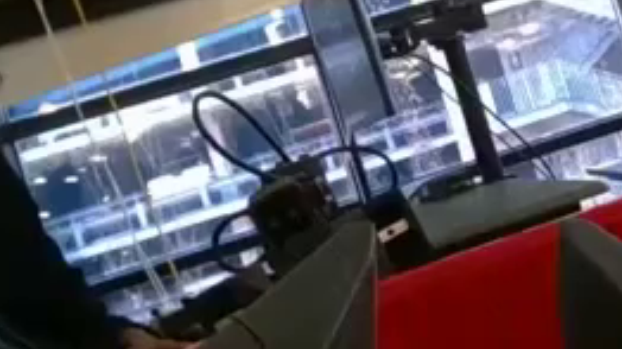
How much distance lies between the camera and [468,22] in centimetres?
145.9

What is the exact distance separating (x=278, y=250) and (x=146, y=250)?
8.976ft

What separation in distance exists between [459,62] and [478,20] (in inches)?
4.12

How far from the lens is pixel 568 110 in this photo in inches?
133.38

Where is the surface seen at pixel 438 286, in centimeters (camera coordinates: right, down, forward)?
(9.3, 8.0, 55.8)

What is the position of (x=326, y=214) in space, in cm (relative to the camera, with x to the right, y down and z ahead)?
(1.5, 3.2, 63.1)

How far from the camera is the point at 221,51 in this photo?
3293 millimetres

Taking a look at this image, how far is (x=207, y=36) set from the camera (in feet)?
10.801

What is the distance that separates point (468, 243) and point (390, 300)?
564 millimetres

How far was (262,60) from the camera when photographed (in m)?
3.300

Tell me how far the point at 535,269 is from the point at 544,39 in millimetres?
3047

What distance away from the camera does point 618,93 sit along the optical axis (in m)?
3.387

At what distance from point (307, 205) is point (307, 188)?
0.014 m

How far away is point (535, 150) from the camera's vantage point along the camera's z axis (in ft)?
10.968

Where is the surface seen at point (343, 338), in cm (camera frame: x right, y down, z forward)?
(0.3, 1.5, 7.5)

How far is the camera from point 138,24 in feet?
10.766

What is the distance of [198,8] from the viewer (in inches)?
129.49
